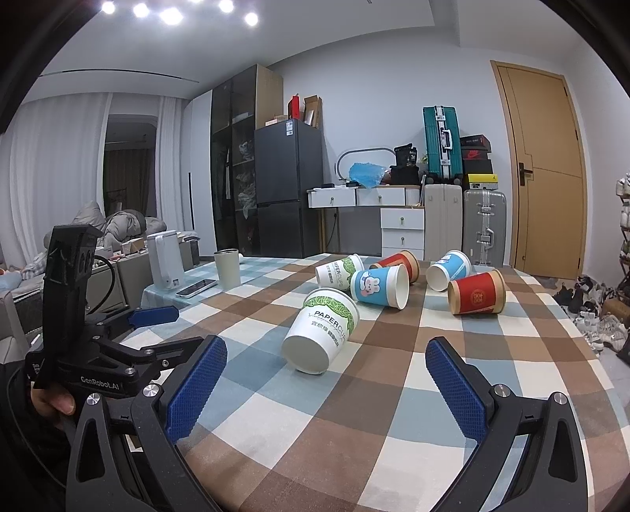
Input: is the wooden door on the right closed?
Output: yes, the wooden door is closed.
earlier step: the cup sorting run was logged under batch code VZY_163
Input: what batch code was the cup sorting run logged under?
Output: batch code VZY_163
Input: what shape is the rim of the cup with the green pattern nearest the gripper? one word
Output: round
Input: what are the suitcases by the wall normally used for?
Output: packing clothes for travel
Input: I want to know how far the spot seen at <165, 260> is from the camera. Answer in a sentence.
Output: Along the camera's viewing axis, the spot seen at <165, 260> is 0.78 m out.
